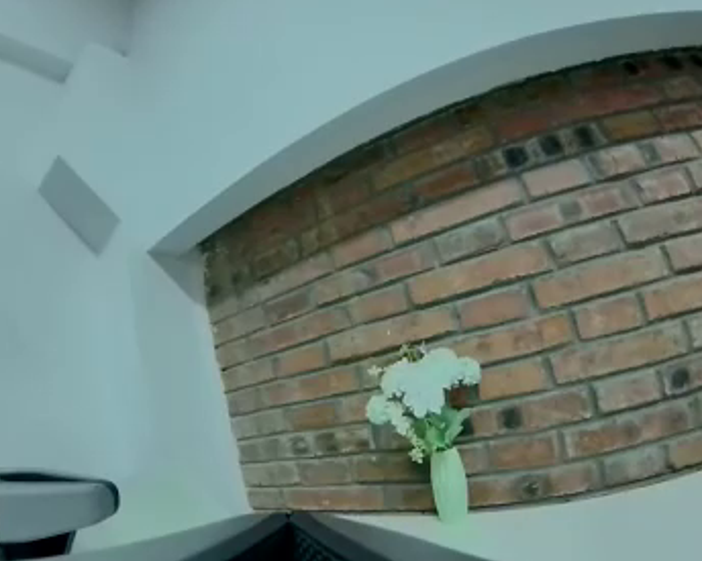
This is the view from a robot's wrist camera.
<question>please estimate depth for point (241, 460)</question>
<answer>60.1 cm.</answer>
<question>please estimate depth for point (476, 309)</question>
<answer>49.9 cm.</answer>
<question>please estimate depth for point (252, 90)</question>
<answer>57.3 cm.</answer>
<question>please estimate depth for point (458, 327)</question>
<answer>50.4 cm.</answer>
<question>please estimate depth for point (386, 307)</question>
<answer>55.7 cm.</answer>
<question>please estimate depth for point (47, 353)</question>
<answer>44.4 cm.</answer>
